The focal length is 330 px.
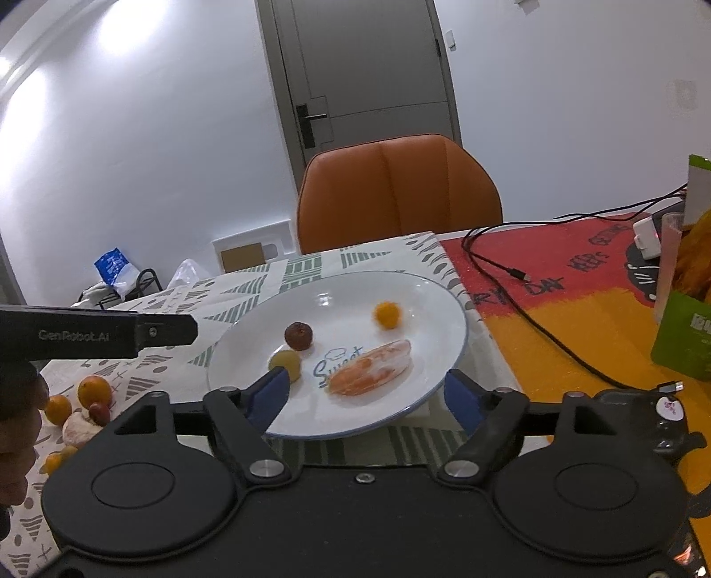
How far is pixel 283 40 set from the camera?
125.6 centimetres

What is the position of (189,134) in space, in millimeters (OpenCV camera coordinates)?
(-925, -837, 1422)

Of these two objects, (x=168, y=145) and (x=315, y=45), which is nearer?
(x=315, y=45)

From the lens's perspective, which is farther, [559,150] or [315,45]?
[315,45]

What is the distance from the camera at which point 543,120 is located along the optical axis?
80.7 centimetres

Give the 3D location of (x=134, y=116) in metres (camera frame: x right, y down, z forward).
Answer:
(-1.292, -0.992, 1.319)

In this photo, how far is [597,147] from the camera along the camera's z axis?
611mm

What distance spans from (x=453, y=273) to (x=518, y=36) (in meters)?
0.97

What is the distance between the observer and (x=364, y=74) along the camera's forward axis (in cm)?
137.6

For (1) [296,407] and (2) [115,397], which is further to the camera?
(2) [115,397]

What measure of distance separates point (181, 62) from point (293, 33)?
24.39 inches

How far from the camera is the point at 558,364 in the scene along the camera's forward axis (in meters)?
0.22

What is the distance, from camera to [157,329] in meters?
0.15

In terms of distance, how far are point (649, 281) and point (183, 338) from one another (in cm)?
45.0

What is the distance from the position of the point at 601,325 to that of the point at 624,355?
1.81 inches

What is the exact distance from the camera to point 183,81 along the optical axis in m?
1.28

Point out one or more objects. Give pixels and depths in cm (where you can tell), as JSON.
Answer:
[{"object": "black cable", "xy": [546, 333]}, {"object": "plate", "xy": [346, 297], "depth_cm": 32.5}]

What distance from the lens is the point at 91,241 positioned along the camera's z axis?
1.59 m
